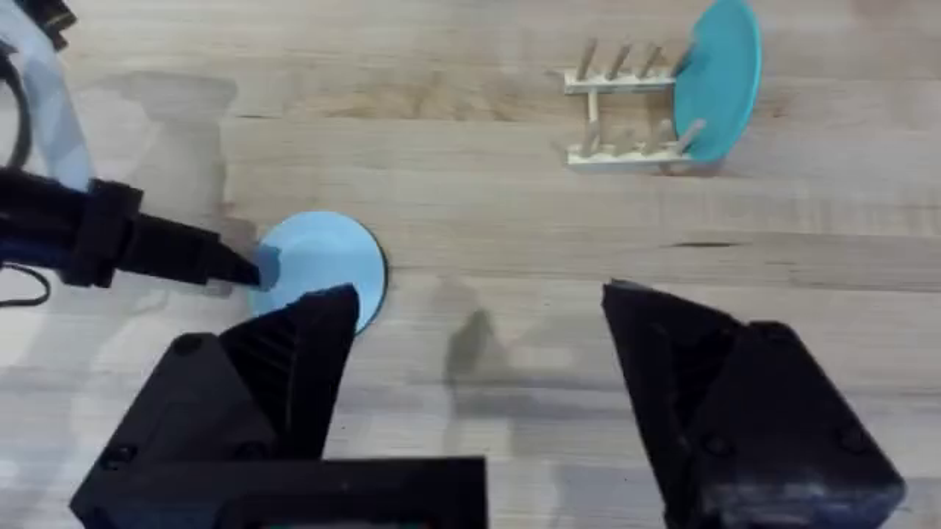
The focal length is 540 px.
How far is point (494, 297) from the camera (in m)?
0.441
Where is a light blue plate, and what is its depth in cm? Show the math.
Position in the image: (318, 252)
Opposite edges: (254, 257), (385, 278)
Size in pixels = √((385 - 254)² + (278 - 257)²) = 133 px
Actual size ≈ 11.3 cm
Depth = focal length × actual size / size in pixels = 540 × 11.3 / 133 = 45.9 cm
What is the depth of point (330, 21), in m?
0.488
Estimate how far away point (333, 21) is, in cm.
48.8
